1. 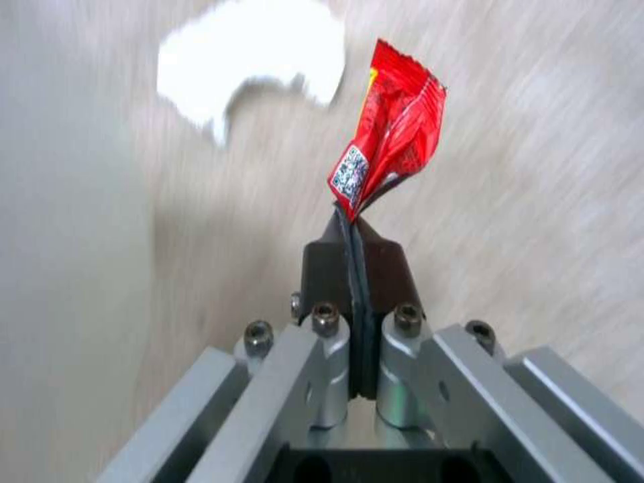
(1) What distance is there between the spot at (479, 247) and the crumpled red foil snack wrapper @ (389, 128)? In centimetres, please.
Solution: about 20 cm
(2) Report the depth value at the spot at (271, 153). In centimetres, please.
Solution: about 30 cm
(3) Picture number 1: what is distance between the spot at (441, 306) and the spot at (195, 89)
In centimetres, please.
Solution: about 27 cm
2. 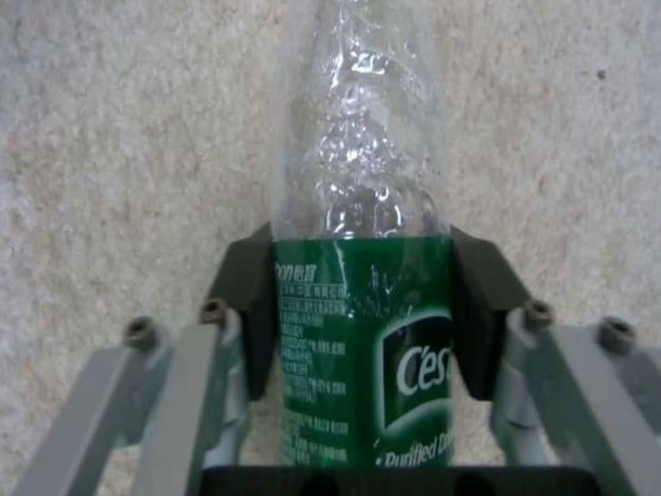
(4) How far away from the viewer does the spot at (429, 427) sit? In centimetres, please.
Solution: about 10 cm
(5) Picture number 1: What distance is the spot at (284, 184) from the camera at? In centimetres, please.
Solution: about 30 cm
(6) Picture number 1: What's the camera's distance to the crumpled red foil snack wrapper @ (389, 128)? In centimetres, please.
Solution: about 12 cm
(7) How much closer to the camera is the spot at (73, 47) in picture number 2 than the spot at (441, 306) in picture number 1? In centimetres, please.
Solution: 16 cm
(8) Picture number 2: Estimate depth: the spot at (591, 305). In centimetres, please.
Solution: about 17 cm
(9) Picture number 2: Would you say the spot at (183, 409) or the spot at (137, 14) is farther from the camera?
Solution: the spot at (137, 14)
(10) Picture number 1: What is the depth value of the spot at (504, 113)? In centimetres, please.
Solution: about 29 cm
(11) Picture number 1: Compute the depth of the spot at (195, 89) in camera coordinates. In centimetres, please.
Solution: about 31 cm
